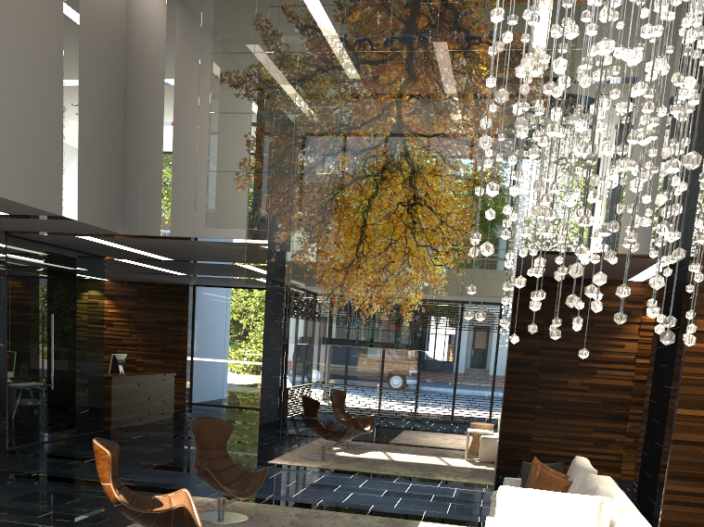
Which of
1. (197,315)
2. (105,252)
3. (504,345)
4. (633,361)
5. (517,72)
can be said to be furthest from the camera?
(197,315)

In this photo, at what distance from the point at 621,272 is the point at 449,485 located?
147 inches

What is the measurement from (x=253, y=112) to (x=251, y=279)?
164 cm

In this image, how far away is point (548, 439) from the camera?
1153 cm

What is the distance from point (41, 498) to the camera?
746 cm

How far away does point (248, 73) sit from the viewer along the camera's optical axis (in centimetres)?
883

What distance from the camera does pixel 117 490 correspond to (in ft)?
17.5

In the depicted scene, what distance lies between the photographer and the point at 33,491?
25.5ft

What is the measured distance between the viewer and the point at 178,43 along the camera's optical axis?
32.8 ft

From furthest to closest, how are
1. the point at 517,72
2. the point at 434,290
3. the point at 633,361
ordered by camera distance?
the point at 633,361 → the point at 434,290 → the point at 517,72

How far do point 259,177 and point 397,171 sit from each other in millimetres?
1418

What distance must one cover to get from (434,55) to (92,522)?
5.44m

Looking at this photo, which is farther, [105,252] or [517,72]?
[105,252]

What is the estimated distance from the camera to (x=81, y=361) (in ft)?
40.3

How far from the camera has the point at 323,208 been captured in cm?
854

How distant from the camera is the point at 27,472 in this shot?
8.77 m

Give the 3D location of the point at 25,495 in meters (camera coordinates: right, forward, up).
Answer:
(-3.26, 7.58, -2.23)

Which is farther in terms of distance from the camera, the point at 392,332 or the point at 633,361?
the point at 633,361

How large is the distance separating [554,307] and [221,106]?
5.56 metres

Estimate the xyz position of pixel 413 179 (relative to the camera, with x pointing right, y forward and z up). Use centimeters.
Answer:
(59, 840, 78)

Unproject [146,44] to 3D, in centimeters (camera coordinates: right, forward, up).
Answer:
(-236, 1008, 240)

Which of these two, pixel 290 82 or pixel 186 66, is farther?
pixel 186 66

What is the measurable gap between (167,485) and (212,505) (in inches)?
44.1
